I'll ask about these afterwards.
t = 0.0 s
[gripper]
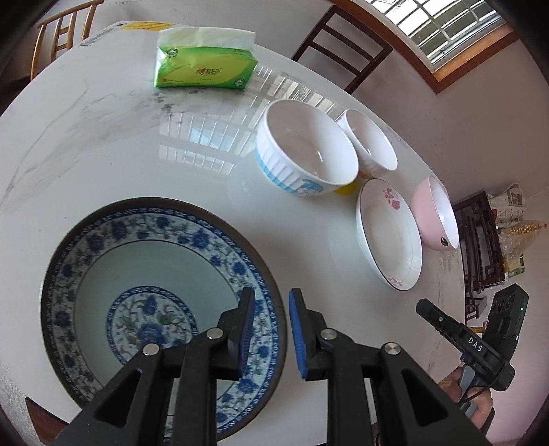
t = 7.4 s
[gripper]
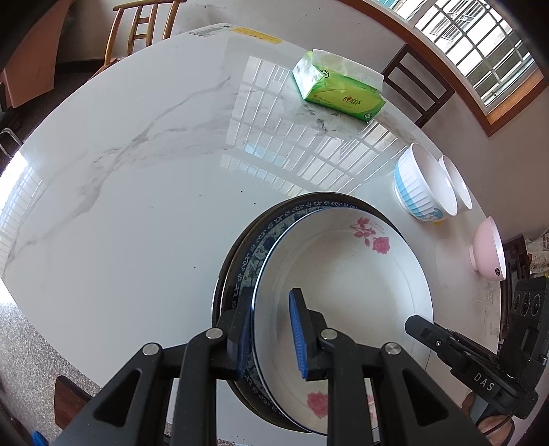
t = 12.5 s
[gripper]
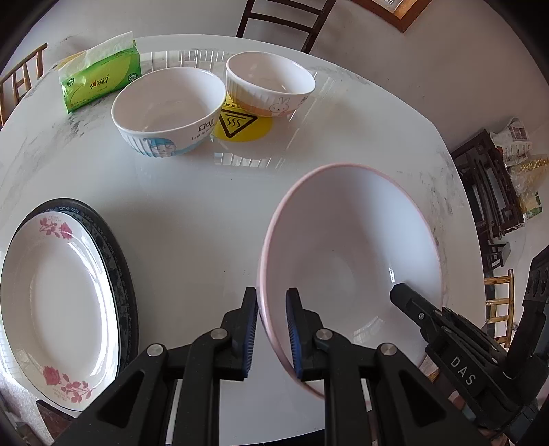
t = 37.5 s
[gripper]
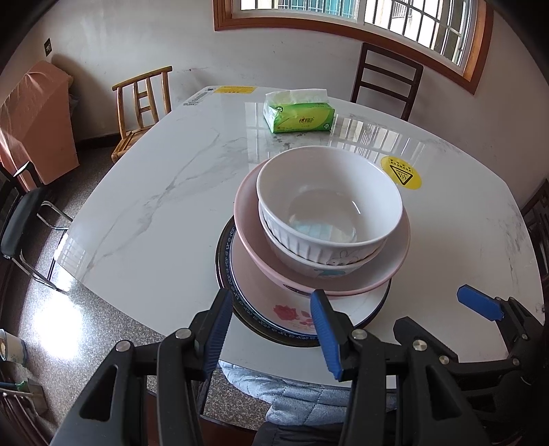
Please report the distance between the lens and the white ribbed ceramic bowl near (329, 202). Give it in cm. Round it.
About 19 cm.
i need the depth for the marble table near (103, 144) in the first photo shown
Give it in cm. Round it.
About 15 cm.
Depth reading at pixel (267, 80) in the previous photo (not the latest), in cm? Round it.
About 24 cm.
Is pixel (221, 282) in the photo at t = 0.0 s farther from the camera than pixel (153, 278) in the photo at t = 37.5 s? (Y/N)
N.
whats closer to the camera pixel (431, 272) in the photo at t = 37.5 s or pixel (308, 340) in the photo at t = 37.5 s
Pixel (308, 340) in the photo at t = 37.5 s.
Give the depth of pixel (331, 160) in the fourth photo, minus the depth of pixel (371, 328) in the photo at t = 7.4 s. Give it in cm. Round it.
4 cm.
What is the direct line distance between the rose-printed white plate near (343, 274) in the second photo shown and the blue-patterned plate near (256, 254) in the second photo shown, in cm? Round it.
About 7 cm.
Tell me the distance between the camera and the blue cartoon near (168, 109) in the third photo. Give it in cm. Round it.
About 20 cm.
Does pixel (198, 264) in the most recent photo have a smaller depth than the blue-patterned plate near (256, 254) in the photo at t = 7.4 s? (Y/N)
N.
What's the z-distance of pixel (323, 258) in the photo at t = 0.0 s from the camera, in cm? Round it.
About 23 cm.
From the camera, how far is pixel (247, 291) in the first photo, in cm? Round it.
About 11 cm.
